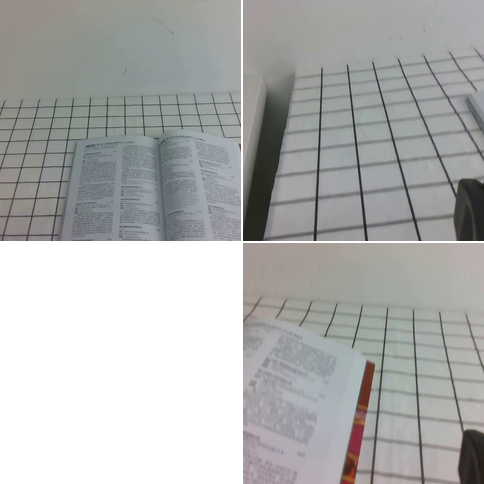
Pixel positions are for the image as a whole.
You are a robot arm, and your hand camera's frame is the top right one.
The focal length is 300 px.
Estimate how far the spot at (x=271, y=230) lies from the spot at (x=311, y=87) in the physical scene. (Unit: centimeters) ~28.7 centimetres
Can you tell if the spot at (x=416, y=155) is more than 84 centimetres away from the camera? no
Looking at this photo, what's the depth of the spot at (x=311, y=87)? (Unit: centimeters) Its depth is about 53.7 centimetres.
